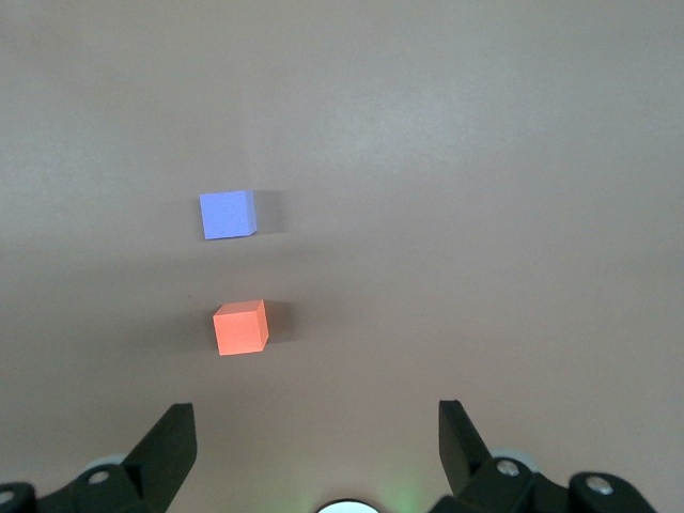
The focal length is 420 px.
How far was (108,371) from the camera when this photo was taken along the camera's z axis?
64.9cm

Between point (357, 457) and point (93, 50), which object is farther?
point (357, 457)

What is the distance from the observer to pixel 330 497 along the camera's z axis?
701 mm

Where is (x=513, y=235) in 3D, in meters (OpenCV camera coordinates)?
(0.253, -0.034, 0.619)

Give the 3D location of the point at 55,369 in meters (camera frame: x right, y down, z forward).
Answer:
(-0.457, 0.175, 0.646)

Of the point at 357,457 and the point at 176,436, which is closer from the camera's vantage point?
the point at 176,436

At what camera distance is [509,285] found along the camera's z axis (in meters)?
0.634

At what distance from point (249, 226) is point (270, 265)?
0.085 meters

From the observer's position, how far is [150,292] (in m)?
0.626

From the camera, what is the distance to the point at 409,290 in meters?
0.633

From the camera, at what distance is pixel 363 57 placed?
568 mm

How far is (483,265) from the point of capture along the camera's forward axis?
2.059ft

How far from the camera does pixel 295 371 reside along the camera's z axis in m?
0.655

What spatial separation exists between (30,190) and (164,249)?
0.206 meters

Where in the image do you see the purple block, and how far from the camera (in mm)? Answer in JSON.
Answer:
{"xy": [229, 214], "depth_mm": 550}

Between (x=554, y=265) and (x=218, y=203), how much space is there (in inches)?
19.73

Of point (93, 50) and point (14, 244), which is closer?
point (93, 50)

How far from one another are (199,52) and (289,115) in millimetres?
147

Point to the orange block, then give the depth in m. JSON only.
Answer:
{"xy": [241, 326], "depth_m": 0.577}
